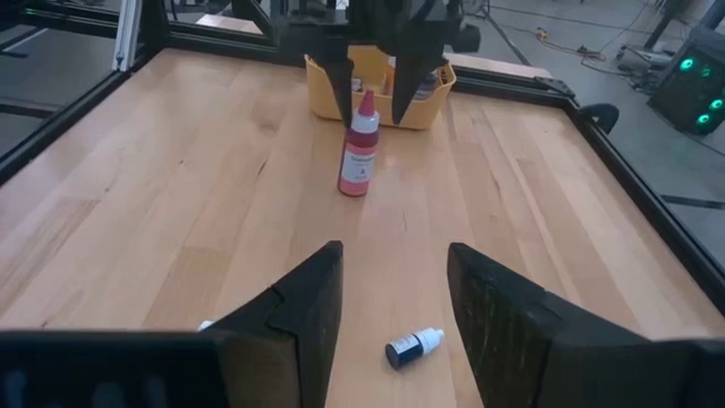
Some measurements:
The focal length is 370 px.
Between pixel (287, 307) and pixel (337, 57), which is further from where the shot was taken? From the camera's viewpoint, the farther of pixel (337, 57) and pixel (287, 307) is pixel (337, 57).
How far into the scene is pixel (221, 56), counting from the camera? In camera coordinates, pixel (221, 56) has a depth of 63.4 cm.
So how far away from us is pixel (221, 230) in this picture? The estimated depth of pixel (221, 230) from the camera is 34.5 cm.
